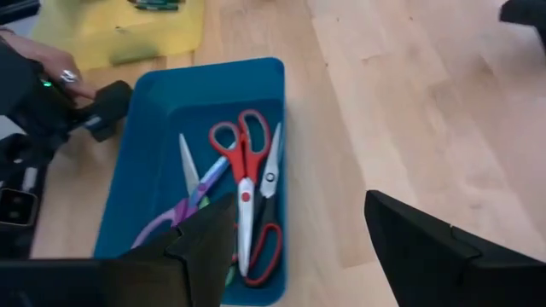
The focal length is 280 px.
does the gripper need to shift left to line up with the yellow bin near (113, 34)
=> yes
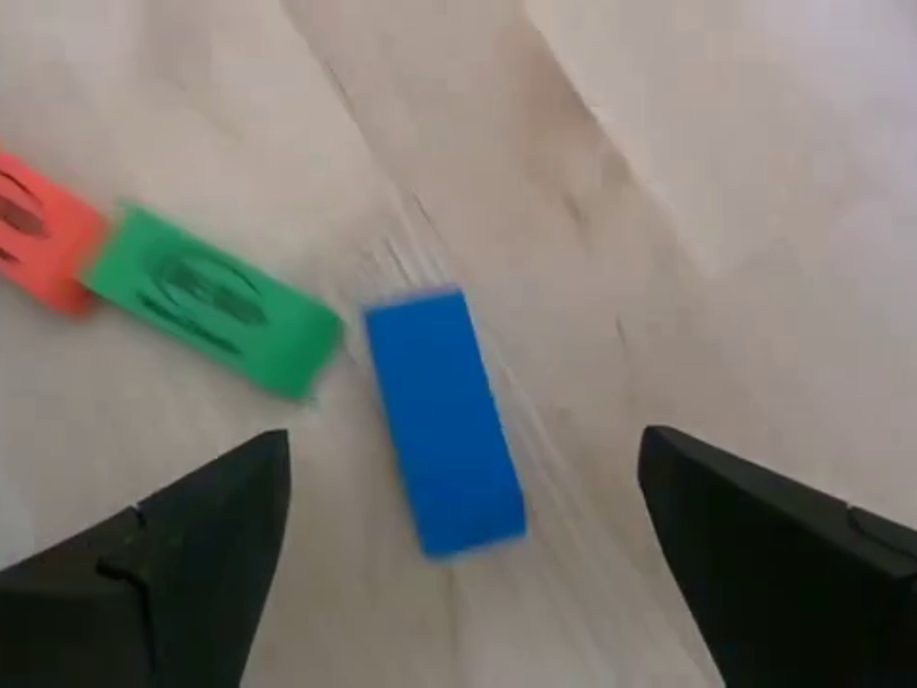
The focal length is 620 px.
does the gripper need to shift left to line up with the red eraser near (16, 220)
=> yes
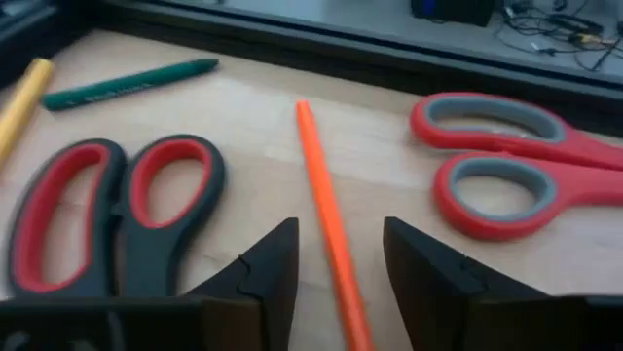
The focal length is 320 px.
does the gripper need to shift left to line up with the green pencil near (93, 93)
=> yes
